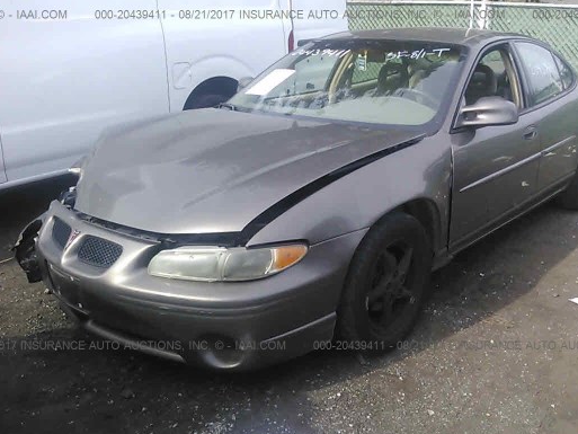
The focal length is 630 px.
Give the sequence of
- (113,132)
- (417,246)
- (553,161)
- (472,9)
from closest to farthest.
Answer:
(417,246)
(113,132)
(553,161)
(472,9)

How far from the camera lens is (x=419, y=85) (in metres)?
3.65

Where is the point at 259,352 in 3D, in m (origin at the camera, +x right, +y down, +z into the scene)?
(-0.12, 0.55, 2.57)

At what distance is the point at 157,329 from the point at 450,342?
1.54m

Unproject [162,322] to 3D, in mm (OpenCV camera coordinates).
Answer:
(-506, 425, 2533)

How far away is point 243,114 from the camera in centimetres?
383

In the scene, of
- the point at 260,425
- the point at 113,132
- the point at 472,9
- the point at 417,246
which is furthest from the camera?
the point at 472,9

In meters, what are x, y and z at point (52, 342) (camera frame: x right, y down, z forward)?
(-1.20, 0.63, 3.22)

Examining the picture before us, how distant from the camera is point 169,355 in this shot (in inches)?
104

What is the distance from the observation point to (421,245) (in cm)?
317

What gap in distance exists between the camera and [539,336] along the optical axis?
10.9 ft

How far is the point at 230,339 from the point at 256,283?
258 millimetres

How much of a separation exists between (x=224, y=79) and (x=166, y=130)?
8.15 ft

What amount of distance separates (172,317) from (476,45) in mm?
2536

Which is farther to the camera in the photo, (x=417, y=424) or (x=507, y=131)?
(x=507, y=131)

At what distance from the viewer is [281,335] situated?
258 centimetres

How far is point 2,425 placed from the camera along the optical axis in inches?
103

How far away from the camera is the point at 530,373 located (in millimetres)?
3010

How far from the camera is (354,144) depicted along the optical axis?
3105mm

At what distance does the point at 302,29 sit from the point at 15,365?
477 cm

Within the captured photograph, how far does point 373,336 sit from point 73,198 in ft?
5.24

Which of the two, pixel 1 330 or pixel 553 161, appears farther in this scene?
pixel 553 161
